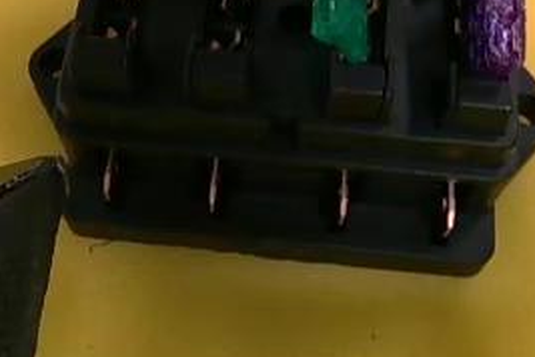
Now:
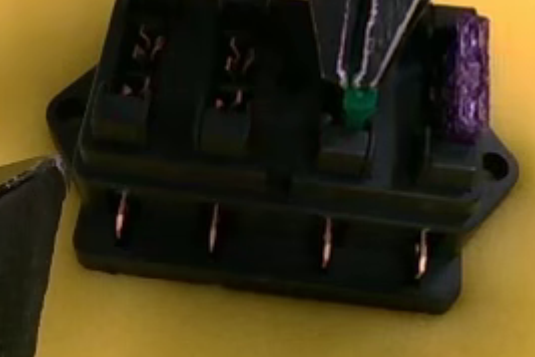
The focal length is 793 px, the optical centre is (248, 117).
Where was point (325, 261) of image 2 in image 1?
[342, 219]
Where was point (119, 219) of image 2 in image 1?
[106, 178]
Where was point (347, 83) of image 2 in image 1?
moved
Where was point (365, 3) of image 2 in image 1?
moved
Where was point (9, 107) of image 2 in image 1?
out of view
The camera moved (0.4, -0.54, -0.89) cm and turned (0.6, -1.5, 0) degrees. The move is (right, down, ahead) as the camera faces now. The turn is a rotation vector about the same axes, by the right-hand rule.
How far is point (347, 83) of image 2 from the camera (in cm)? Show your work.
In image 1: it moved, so can't triangulate
Estimated depth ≈ 11.0 cm
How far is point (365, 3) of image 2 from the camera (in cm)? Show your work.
In image 1: it moved, so can't triangulate
Estimated depth ≈ 11.0 cm
